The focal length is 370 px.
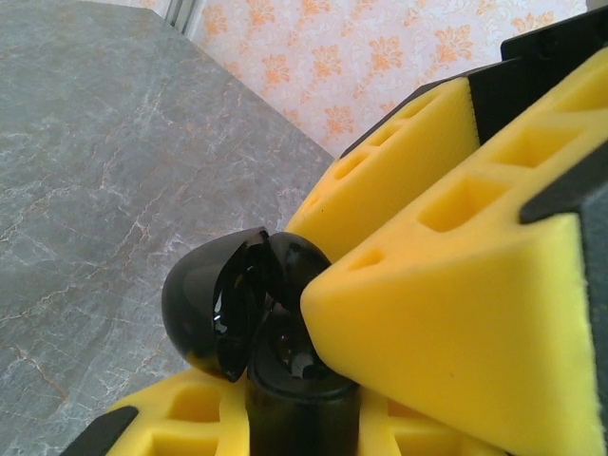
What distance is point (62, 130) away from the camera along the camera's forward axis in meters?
0.33

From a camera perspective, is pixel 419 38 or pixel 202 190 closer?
pixel 202 190

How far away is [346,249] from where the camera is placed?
9.4 cm

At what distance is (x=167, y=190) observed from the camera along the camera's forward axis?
34.5 cm

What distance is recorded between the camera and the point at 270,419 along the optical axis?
0.06 meters

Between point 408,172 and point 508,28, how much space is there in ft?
1.72

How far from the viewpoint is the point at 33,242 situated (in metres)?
0.24

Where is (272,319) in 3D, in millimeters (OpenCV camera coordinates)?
(-6, 19, 77)

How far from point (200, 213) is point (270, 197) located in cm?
10.0

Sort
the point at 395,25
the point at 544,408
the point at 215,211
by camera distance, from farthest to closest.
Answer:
the point at 395,25
the point at 215,211
the point at 544,408

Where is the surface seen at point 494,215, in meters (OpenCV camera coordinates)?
(0.023, -0.002, 0.044)

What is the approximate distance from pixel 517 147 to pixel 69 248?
27.7 centimetres

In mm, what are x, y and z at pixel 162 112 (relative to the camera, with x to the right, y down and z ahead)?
(-157, -134, 428)

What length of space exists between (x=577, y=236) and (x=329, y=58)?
2.047ft

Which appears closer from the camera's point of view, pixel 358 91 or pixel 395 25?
pixel 395 25

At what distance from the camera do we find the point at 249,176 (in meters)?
0.43

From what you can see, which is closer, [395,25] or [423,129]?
[423,129]

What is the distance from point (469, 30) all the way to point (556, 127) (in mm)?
558

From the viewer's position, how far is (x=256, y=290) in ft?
0.27

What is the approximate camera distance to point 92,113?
1.189 ft

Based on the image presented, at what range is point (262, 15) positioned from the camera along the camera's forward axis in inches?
24.16

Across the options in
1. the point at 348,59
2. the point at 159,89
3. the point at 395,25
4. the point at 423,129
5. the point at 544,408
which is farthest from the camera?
the point at 348,59

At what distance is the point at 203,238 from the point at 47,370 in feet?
0.50
